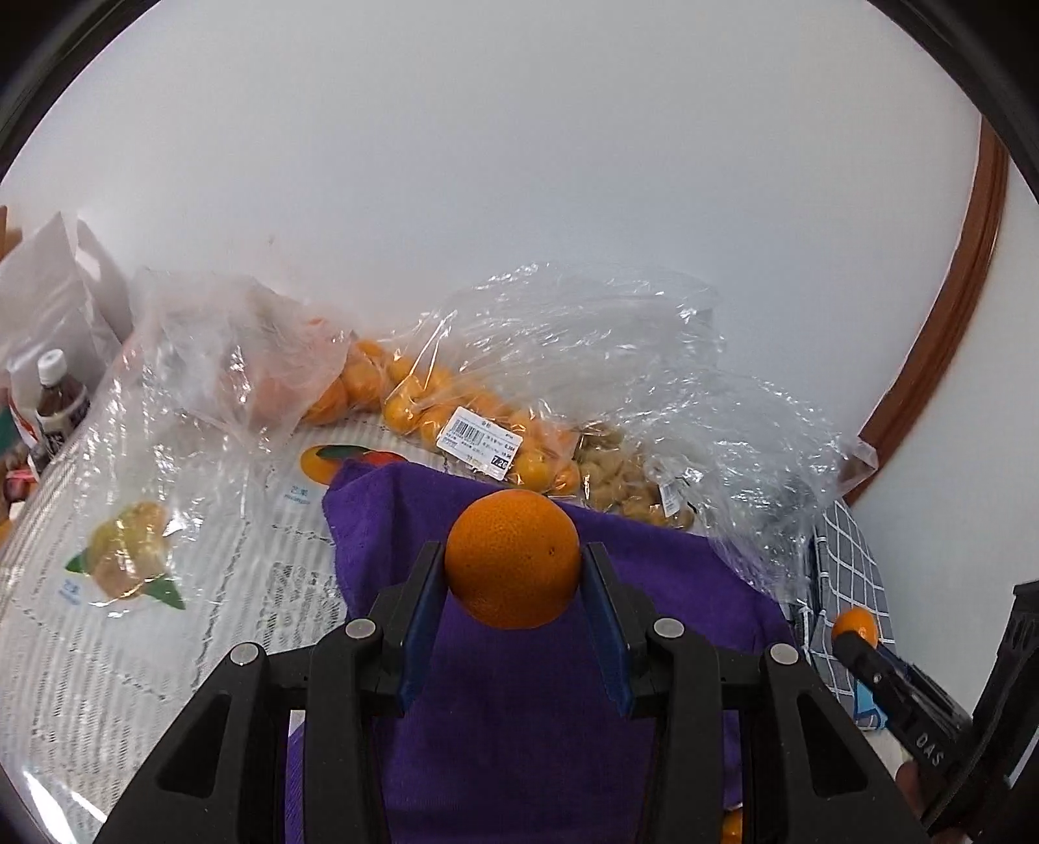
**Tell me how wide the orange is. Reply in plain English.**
I'd put it at 3.9 centimeters.

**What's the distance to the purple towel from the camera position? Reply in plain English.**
Roughly 18.6 centimeters.

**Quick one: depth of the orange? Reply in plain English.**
The depth is 10.5 centimeters.

